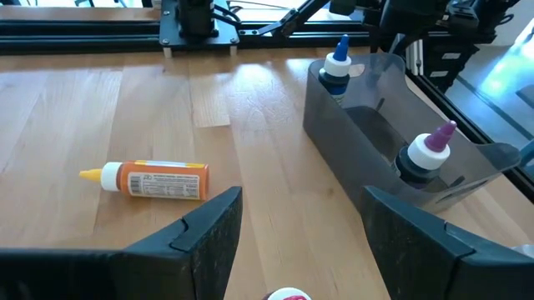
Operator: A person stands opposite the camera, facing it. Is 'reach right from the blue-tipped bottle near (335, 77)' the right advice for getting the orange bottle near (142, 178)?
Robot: yes
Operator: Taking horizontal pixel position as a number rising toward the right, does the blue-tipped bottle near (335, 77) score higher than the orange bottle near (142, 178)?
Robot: yes
